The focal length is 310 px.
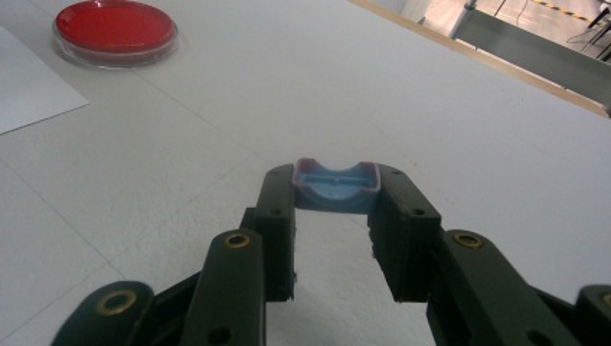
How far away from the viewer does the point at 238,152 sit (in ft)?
0.615

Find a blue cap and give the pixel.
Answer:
[336, 185]

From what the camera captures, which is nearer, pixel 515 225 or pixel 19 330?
pixel 19 330

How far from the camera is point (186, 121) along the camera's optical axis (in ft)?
0.640

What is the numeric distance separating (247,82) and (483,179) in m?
0.185

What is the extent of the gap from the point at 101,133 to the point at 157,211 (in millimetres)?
64

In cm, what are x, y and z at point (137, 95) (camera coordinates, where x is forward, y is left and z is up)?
(20.2, 10.8, 5.0)

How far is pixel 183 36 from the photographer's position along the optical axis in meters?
0.261

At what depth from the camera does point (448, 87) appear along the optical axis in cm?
30.1

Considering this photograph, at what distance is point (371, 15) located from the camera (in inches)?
15.14

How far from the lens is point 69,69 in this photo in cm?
20.4

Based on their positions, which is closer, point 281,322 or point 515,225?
point 281,322

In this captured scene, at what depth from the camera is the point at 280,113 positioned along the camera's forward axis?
0.220 m

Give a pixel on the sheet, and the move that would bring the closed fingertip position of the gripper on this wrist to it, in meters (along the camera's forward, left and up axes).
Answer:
(28, 80), offset (0.077, 0.177, 0.063)

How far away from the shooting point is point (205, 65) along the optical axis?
0.786 ft

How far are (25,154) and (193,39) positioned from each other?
6.09 inches

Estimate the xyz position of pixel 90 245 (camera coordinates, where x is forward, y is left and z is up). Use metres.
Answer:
(0.133, 0.092, -0.031)

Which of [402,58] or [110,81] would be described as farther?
[402,58]

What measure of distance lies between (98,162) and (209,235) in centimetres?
7.3
